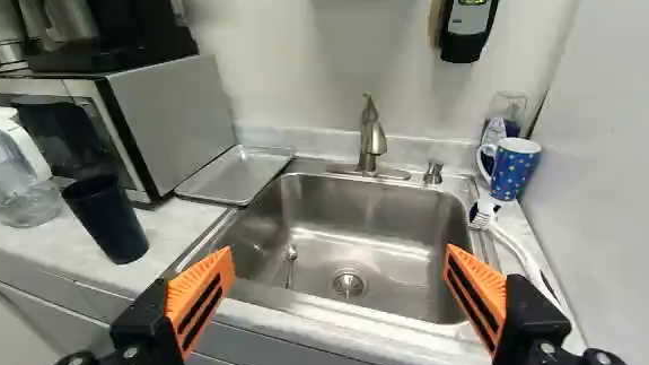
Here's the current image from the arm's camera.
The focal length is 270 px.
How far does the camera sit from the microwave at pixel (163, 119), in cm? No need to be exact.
approximately 66 centimetres
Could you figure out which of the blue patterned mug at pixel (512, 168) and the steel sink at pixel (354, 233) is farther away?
the steel sink
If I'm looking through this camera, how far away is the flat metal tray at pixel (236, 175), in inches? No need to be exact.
approximately 32 inches
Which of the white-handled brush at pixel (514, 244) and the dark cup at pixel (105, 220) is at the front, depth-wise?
the dark cup
